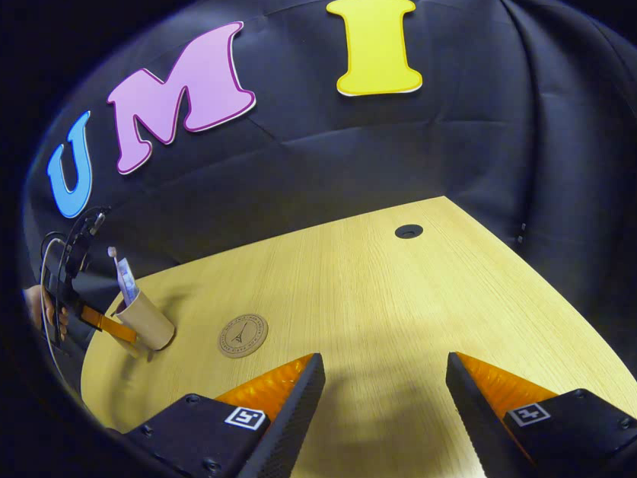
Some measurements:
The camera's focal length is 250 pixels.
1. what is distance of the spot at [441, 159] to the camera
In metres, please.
Approximately 0.488 metres
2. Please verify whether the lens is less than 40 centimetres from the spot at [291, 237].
No
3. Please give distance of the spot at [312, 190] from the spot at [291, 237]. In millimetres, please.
Approximately 141 millimetres
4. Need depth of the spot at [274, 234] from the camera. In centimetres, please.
Approximately 62.8 centimetres
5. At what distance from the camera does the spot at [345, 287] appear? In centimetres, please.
Approximately 37.2 centimetres
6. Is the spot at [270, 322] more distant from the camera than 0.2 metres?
Yes
